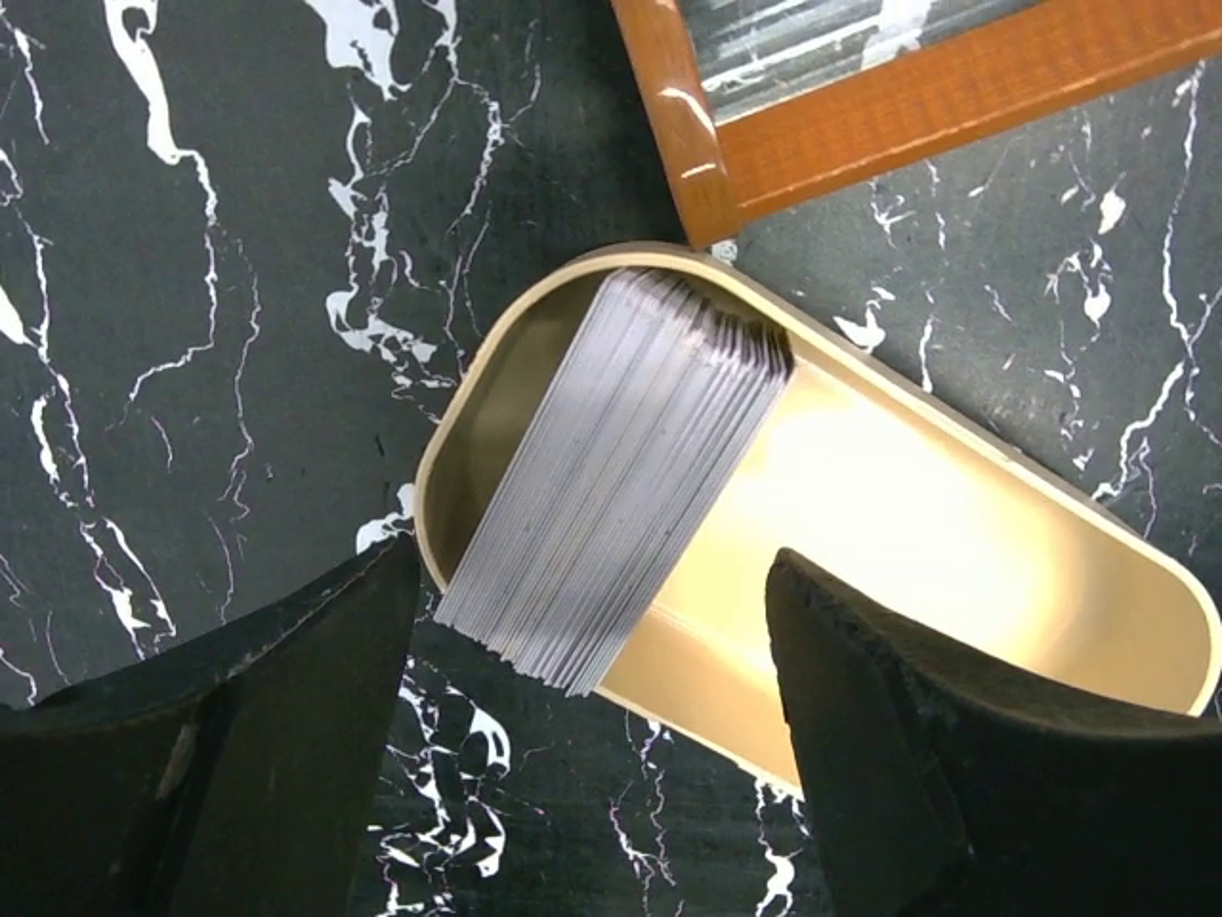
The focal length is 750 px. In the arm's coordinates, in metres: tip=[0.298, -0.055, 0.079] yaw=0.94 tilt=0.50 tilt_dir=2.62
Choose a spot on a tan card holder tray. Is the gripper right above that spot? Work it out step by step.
Tan card holder tray: at (863, 476)
Going straight down, the gripper lands at: (590, 547)
Error right in the image ≈ 0.071 m
Error up in the image ≈ -0.005 m, after correcting for the viewing angle (in raw pixels, the point is above the landing spot)
Image right, in the arm's axes = (cos(yaw), sin(yaw)) = (cos(0.94), sin(0.94)) = (0.590, 0.808)
Image up, in the arm's axes = (-sin(yaw), cos(yaw)) = (-0.808, 0.590)
Move = error right · image right + error up · image up = 0.071 · (0.590, 0.808) + (-0.005) · (-0.808, 0.590) = (0.046, 0.054) m
New position = tip + move = (0.298, -0.055) + (0.046, 0.054) = (0.344, -0.001) m
Length of the move = √(0.046² + 0.054²) = 0.071 m
Lined up (within 0.02 m)? 0.071 ≥ 0.02, so no
